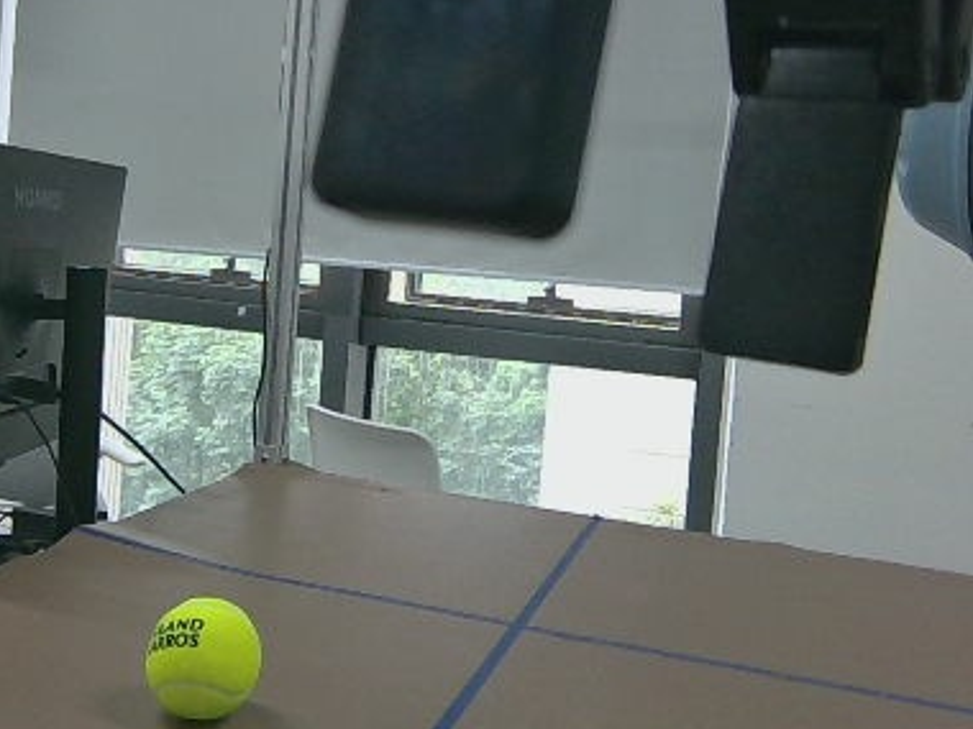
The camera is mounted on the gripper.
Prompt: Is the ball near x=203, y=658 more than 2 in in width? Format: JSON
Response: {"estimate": true}

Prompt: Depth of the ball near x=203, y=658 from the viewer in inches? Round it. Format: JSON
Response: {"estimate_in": 27}

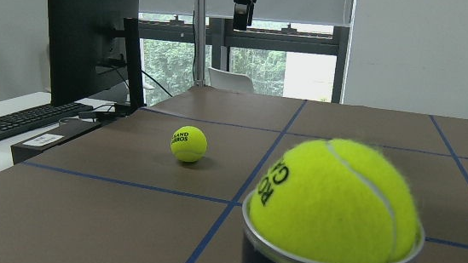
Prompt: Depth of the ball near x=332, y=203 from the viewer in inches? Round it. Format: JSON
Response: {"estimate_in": 6}

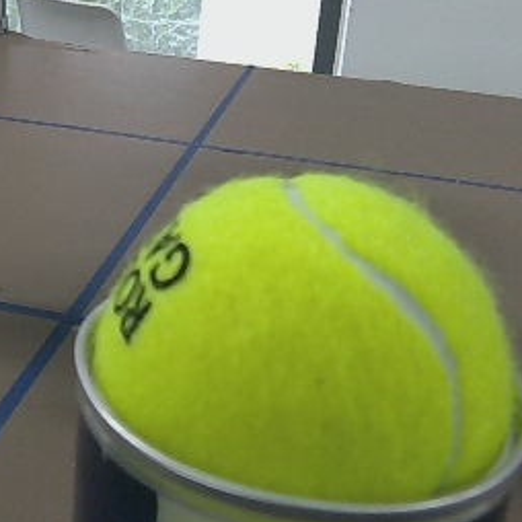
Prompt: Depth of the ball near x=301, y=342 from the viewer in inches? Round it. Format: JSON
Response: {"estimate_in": 5}

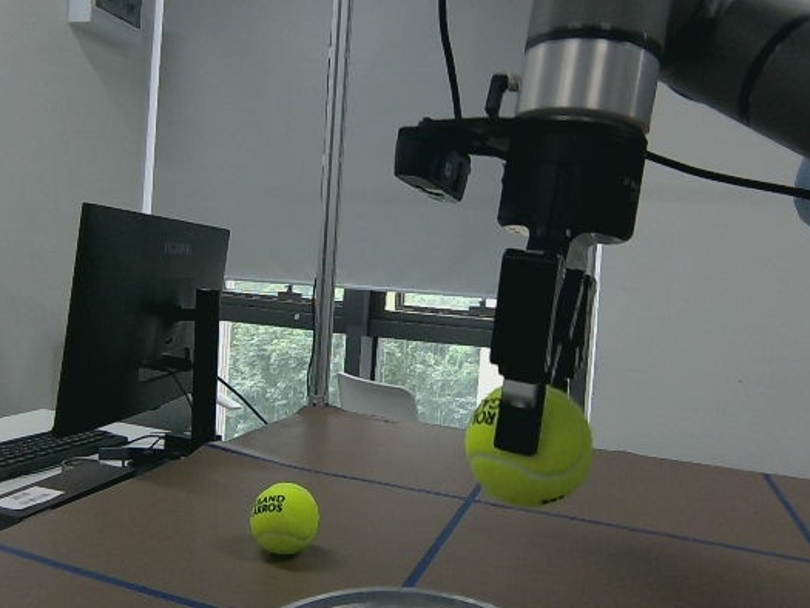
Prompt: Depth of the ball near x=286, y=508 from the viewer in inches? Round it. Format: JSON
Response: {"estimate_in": 27}

